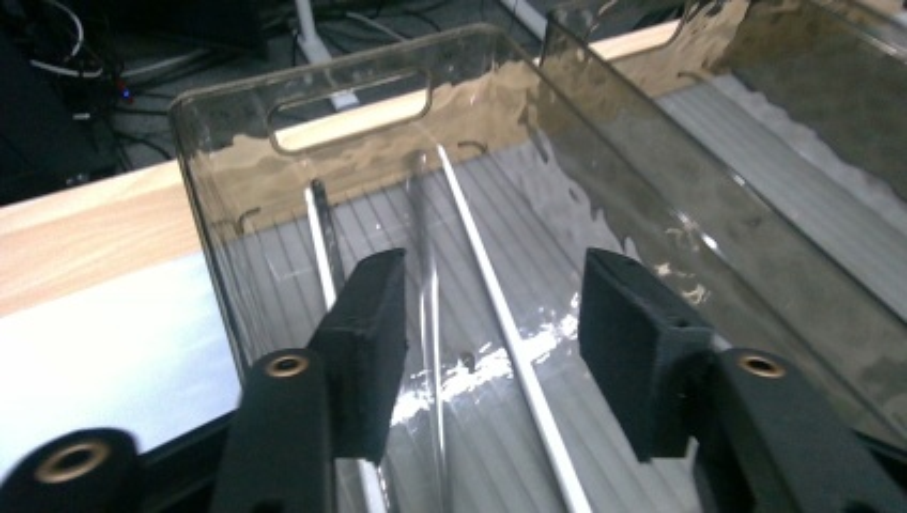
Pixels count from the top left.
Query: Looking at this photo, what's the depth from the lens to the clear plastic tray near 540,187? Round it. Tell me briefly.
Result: Roughly 0.25 m.
